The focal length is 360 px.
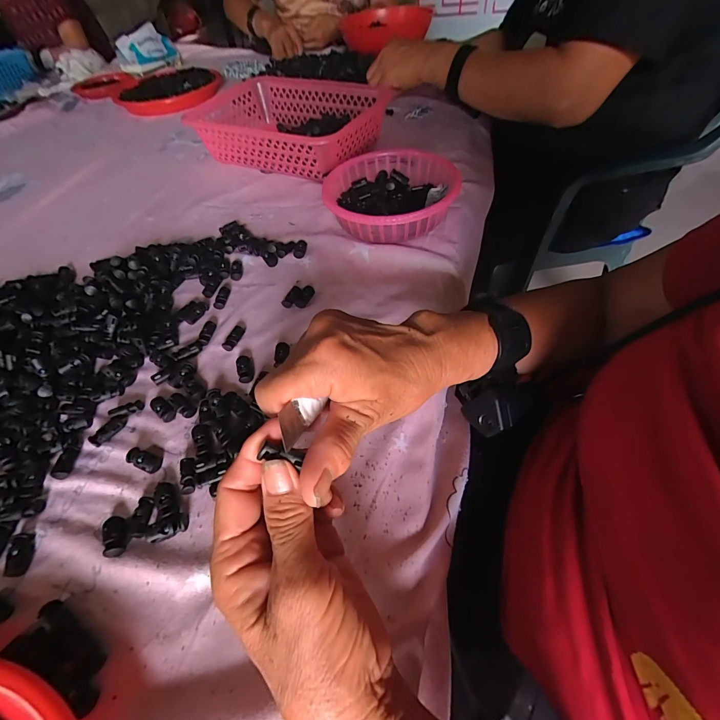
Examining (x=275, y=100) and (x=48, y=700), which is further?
(x=275, y=100)

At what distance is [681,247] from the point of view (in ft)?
0.87

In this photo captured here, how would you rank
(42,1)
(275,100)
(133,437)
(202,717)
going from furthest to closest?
(42,1), (275,100), (133,437), (202,717)

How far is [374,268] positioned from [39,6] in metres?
1.45

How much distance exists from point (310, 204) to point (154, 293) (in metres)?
0.24

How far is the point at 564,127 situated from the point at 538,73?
0.08 meters

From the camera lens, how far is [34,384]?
0.34 metres

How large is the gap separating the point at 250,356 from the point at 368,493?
0.18 meters

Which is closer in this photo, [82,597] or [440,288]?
[82,597]

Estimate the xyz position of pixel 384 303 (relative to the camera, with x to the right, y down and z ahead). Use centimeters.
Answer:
(2.7, -6.2, 39.5)

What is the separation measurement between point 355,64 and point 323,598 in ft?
3.06

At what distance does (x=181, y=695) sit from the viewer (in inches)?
8.25

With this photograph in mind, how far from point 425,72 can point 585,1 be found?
220 millimetres

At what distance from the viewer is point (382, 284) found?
1.350 feet

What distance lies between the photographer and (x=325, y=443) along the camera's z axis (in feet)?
0.59

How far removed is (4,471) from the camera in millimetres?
299

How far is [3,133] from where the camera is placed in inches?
30.07

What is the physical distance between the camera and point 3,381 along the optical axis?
1.113 ft

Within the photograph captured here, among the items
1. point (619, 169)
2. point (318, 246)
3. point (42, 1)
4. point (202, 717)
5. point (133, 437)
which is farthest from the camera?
point (42, 1)

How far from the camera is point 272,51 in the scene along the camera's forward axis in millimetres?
927

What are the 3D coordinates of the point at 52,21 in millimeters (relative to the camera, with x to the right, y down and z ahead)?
(-899, -988, 1058)

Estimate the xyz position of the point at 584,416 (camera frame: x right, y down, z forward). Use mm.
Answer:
(150, 38, 243)

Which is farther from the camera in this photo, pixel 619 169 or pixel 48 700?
pixel 619 169
